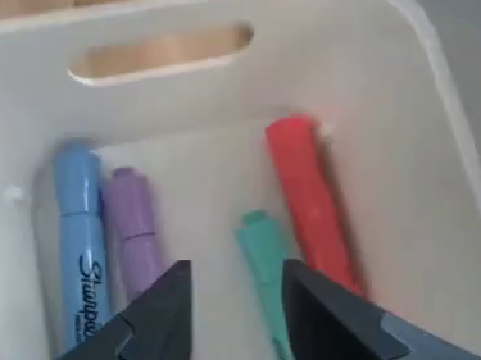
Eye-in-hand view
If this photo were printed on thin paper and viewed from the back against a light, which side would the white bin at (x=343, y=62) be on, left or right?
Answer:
left
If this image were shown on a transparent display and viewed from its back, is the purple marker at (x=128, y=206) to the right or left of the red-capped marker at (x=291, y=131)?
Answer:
right
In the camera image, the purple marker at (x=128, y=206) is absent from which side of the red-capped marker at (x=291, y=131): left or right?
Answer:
right
